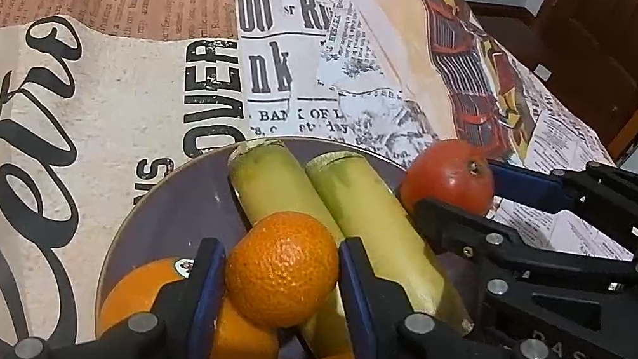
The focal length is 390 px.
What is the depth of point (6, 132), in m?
0.193
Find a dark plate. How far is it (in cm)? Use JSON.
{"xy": [190, 206], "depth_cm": 19.1}
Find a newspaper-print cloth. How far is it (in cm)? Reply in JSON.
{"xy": [87, 54], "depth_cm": 26.2}
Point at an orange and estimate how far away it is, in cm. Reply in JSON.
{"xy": [282, 269], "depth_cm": 10.3}
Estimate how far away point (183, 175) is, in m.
0.197
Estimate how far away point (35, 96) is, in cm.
21.5
